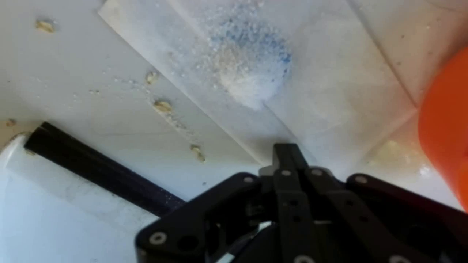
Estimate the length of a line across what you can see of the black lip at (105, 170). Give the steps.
True size ≈ 1.9 cm
Edges: (98, 185), (111, 159)
Size in the image = √((111 - 98)² + (185 - 159)²) = 29 px
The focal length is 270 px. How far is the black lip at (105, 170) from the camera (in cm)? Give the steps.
Distance = focal length · true size / size in the image = 270 · 1.9 / 29 = 17.7 cm
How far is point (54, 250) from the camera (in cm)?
20.2
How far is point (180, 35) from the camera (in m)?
0.142
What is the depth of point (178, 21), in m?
0.139
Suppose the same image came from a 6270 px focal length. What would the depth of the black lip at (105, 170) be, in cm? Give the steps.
Distance = focal length · true size / size in the image = 6270 · 1.9 / 29 = 410.8 cm
